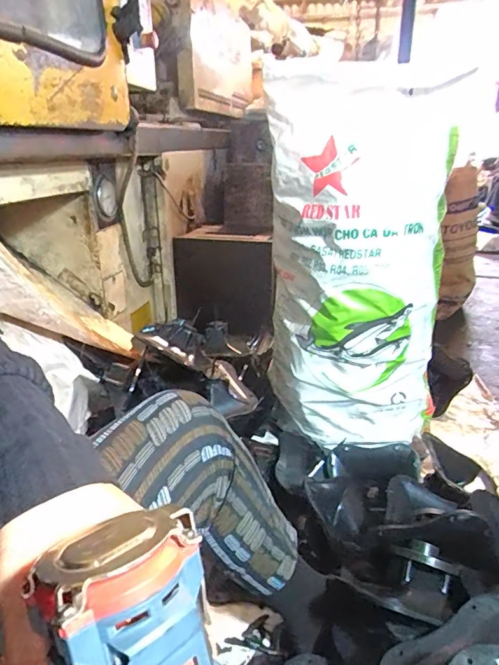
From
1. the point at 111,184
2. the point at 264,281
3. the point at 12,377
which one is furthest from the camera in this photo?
the point at 264,281

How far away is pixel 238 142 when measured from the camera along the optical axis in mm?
1942

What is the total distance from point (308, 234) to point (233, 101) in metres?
1.767

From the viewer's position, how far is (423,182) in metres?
0.882

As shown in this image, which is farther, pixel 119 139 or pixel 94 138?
pixel 119 139

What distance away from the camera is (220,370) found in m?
1.110

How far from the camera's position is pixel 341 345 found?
3.122ft

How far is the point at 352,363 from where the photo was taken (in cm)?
96.4

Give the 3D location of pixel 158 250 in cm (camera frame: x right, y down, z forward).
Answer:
(-30.6, -27.8, 154.6)

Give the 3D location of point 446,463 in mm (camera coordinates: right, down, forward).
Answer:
(473, 314, 1101)

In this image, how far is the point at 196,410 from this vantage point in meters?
0.529

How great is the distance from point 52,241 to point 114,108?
0.404 meters

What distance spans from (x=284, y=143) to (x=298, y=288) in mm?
292

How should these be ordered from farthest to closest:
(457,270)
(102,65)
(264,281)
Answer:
(457,270)
(264,281)
(102,65)

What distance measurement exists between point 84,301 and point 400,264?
2.829 ft

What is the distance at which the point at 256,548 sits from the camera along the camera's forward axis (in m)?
0.578

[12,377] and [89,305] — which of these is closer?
[12,377]

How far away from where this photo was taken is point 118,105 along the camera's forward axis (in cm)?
108.1

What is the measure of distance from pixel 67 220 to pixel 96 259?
12.5 centimetres

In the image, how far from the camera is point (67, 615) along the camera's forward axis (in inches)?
5.85

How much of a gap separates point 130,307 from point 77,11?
2.535ft

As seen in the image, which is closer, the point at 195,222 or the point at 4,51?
the point at 4,51

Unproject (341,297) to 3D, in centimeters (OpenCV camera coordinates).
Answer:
(18.4, -6.9, 91.7)
